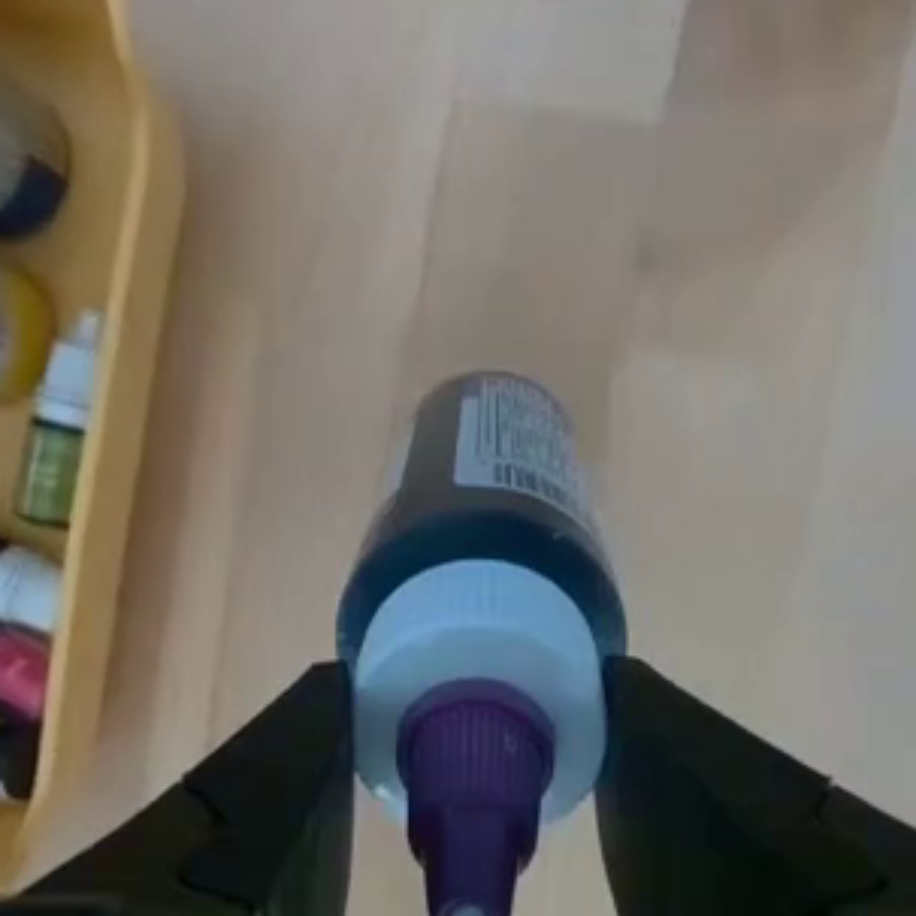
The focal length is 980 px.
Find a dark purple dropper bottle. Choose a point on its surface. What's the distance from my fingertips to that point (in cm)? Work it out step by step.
Where the fingertips would meet: pixel (483, 702), depth ≈ 11.0 cm
Dark purple dropper bottle: pixel (476, 745), depth ≈ 8.9 cm
Forward = object depth − fingertip depth = 8.9 − 11.0 = -2.1 cm
Right of the fingertips ≈ -0.3 cm
Down from the fingertips ≈ 0.0 cm
Total distance = √(forward² + right² + down²) = √((-2.1)² + (-0.3)² + 0.0²) = 2.1 cm
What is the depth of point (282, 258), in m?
0.23
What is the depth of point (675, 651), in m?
0.23
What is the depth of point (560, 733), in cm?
9.5
